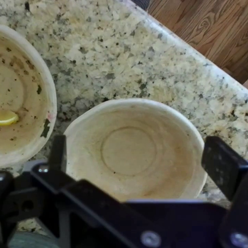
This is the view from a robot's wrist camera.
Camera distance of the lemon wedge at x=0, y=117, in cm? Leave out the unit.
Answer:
37.5
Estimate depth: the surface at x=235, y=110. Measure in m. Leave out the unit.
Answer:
0.400
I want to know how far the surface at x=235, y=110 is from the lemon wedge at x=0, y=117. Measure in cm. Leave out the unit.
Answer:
35.7
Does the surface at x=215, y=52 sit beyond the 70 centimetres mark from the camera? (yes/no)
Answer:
yes
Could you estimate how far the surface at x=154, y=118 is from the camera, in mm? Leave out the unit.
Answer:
373
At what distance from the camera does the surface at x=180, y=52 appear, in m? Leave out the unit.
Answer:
0.369
